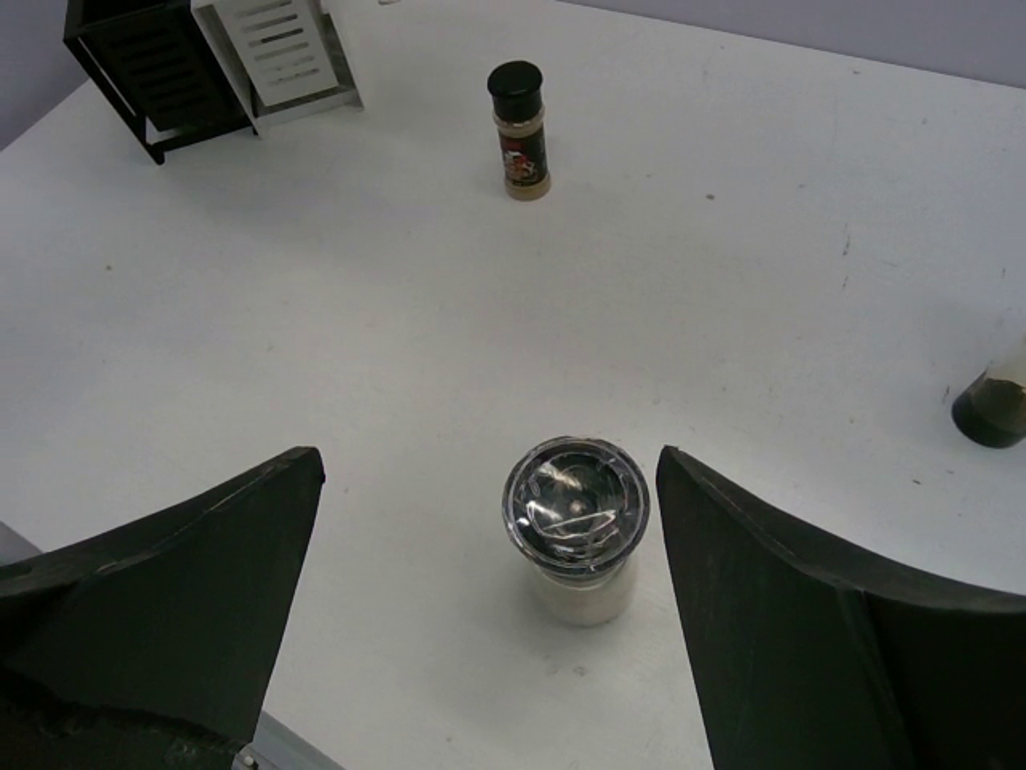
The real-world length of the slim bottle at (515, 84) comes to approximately eleven centimetres.
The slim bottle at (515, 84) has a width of three centimetres.
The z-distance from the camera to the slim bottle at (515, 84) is forty-five centimetres.
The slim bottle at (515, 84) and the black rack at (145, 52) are thirty-four centimetres apart.
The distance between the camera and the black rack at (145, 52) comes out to fifty-four centimetres.
